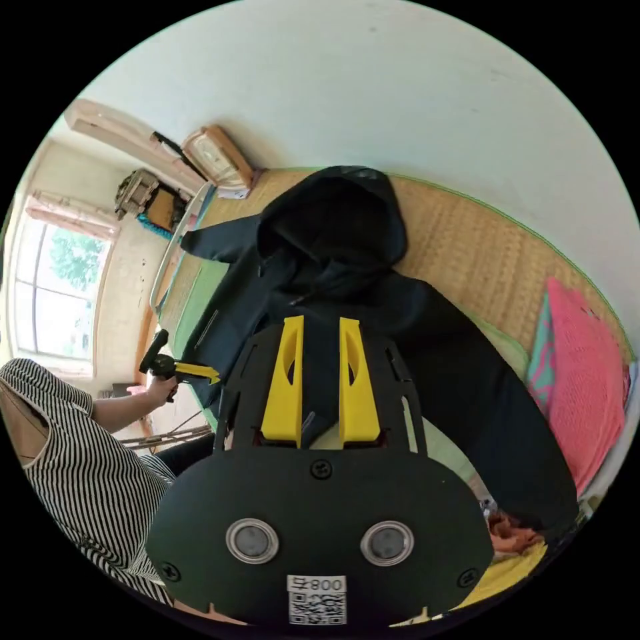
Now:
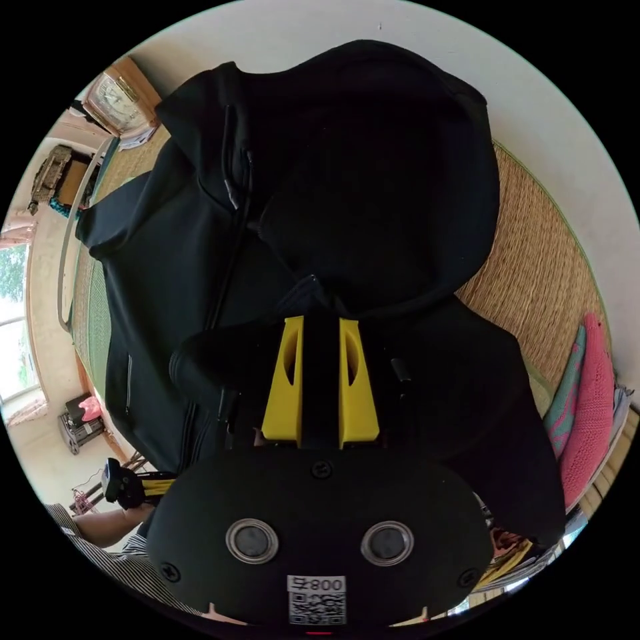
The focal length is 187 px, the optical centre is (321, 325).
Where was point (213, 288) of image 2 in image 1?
[293, 275]
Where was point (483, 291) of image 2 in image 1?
[422, 271]
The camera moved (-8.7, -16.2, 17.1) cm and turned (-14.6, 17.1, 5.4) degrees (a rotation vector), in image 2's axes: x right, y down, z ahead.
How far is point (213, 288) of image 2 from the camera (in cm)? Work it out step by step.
Match in image 1: (293, 275)
Lens distortion: too large to triangulate
Depth by eye ≈ 16.7 cm
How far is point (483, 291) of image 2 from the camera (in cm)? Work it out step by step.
Match in image 1: (422, 271)
Lens distortion: too large to triangulate
Depth by eye ≈ 15.0 cm
